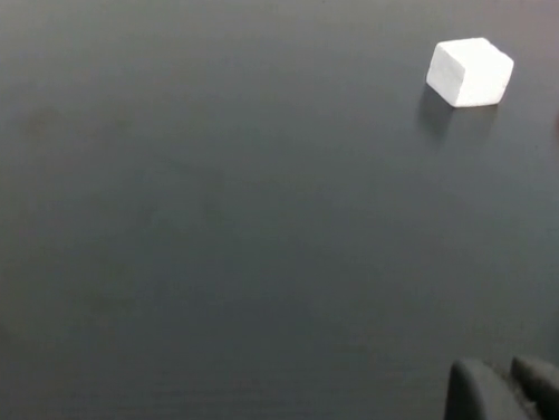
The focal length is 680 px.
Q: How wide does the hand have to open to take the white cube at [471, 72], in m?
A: A grasp on the white cube at [471, 72] requires a jaw opening of about 0.049 m.
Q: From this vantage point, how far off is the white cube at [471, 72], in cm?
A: The white cube at [471, 72] has a depth from the camera of 39.9 cm.
